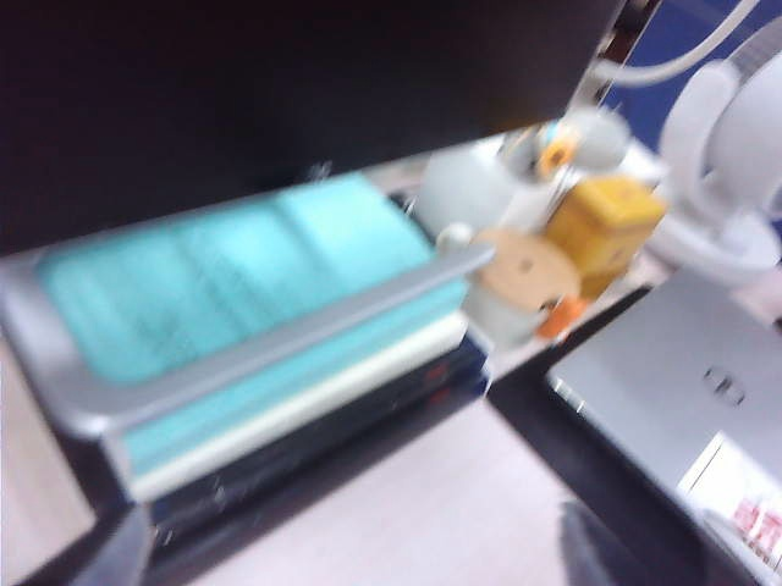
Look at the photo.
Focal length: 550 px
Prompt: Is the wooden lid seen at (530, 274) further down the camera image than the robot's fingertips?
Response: No

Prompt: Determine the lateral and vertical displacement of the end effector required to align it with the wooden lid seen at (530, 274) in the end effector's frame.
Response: Right: 4.6 inches, then down: 5.3 inches

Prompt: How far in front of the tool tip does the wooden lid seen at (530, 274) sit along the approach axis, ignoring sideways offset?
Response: 14.2 inches

